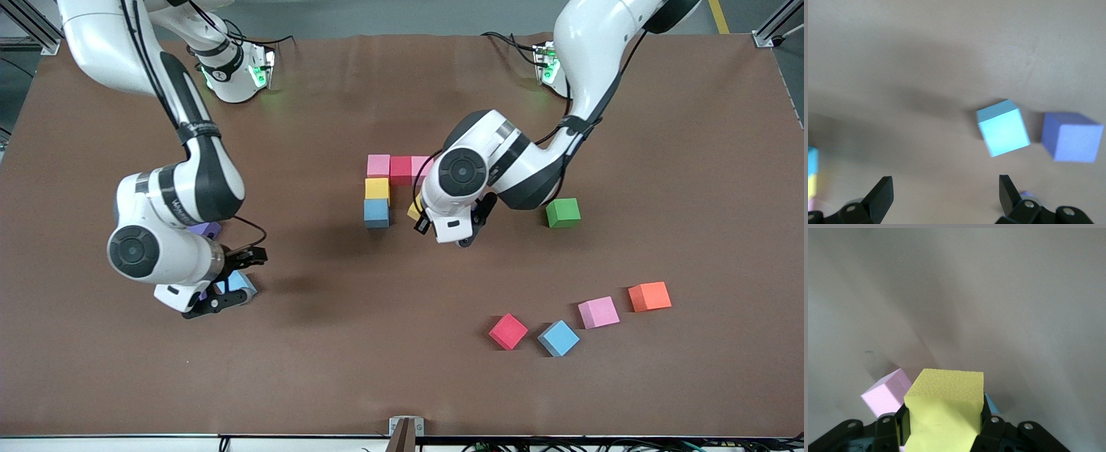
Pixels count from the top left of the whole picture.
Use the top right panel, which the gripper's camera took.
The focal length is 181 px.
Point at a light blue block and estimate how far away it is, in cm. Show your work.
Pixel: (1003, 128)
Endpoints: (994, 104), (1010, 150)
Size in pixels = √((1010 - 994)² + (150 - 104)²) = 49 px
True size ≈ 7.9 cm
Depth = focal length · true size / size in pixels = 181 · 7.9 / 49 = 29.2 cm
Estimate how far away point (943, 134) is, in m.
0.337
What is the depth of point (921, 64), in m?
0.301
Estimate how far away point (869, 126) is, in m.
0.342
